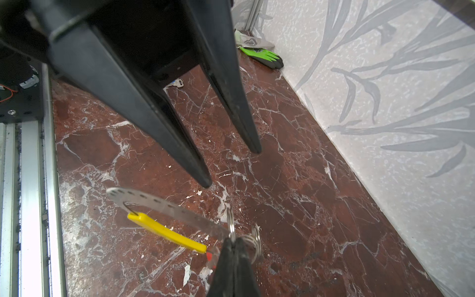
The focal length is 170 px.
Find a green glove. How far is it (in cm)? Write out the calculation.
Location: (264, 56)
Edge pixels: (249, 48), (283, 66)
Size in the image = √((283 - 249)² + (66 - 48)²) = 38 px
Physical size ≈ 15.4 cm
Distance from the camera = focal length · physical size / size in the image = 170 · 15.4 / 38 = 68.9 cm
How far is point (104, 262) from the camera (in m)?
0.26
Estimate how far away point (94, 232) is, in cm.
26.9
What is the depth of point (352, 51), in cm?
50.7
